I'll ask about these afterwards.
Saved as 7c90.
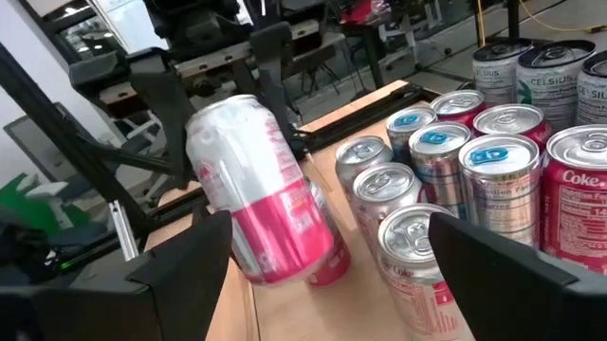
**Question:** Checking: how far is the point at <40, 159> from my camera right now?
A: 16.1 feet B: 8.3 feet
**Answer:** B

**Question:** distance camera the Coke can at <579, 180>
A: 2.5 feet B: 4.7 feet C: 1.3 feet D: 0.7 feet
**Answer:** D

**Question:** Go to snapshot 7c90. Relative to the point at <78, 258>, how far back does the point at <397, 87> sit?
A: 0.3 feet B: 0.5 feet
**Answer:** B

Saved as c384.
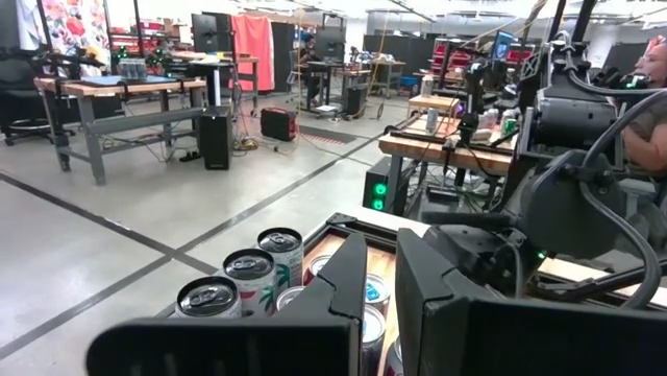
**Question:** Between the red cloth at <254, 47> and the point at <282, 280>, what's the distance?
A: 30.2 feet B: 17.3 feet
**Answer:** B

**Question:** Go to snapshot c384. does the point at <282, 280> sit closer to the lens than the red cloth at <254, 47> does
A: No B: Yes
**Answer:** B

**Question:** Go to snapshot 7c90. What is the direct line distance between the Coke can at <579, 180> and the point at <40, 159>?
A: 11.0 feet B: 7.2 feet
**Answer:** A

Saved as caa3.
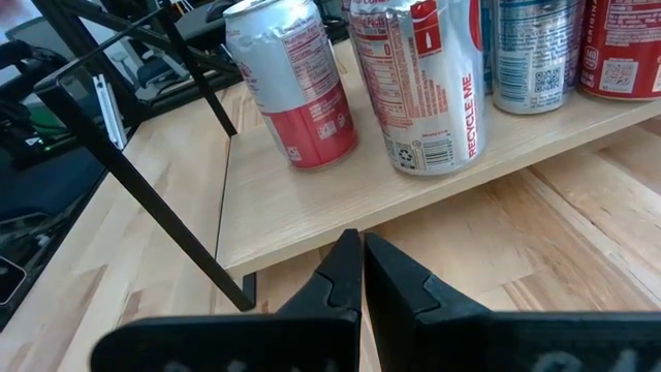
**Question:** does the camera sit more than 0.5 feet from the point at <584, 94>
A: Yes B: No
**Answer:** A

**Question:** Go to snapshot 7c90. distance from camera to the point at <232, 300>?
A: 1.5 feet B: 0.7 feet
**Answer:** A

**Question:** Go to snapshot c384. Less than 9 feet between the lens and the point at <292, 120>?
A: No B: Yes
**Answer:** A

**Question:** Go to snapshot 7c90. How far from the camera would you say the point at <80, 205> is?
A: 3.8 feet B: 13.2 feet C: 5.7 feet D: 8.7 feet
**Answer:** D

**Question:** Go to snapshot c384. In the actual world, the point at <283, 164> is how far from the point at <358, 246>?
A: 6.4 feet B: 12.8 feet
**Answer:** B

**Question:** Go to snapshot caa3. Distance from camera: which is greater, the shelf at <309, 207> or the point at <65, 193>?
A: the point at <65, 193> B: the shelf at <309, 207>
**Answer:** A

